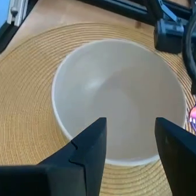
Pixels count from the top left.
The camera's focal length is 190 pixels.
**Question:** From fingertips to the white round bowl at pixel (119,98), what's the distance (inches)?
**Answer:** The white round bowl at pixel (119,98) is 6.6 inches away.

